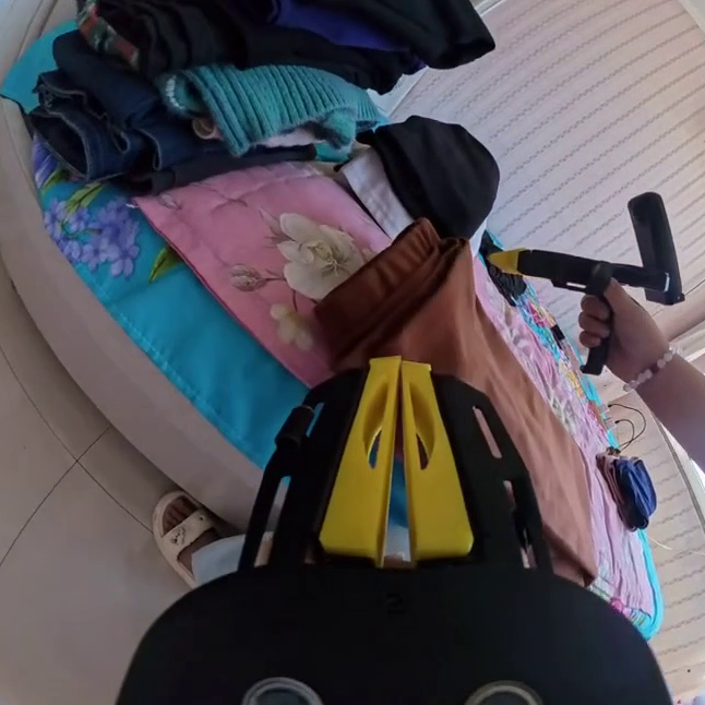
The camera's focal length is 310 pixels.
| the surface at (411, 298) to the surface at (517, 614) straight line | 0.267 m. |
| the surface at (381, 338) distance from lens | 0.268 m. |
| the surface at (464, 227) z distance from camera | 0.567 m. |
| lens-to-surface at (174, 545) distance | 0.563 m. |
